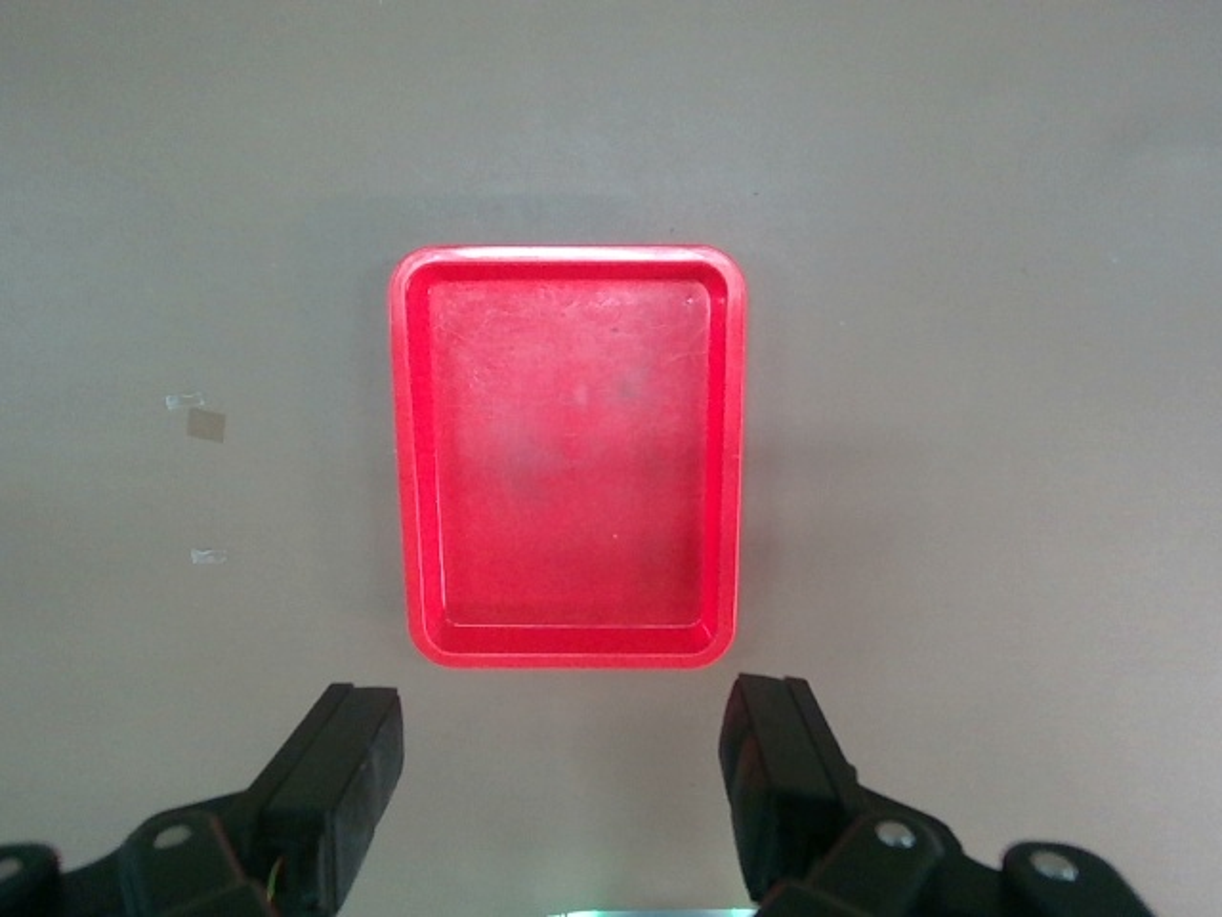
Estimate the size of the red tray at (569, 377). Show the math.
Real size ~ 33.1 cm
Opposite edges: (568, 247), (568, 665)
Apparent size = 665 - 247 = 418 px
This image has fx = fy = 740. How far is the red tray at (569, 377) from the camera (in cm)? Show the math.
Distance = focal length * real size / apparent size = 740 * 33.1 / 418 = 58.6 cm
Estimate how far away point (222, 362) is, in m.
0.586
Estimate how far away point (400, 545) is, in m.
0.616
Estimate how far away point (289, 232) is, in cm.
56.5
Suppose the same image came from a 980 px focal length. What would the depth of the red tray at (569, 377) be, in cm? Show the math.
Distance = focal length * real size / apparent size = 980 * 33.1 / 418 = 77.6 cm
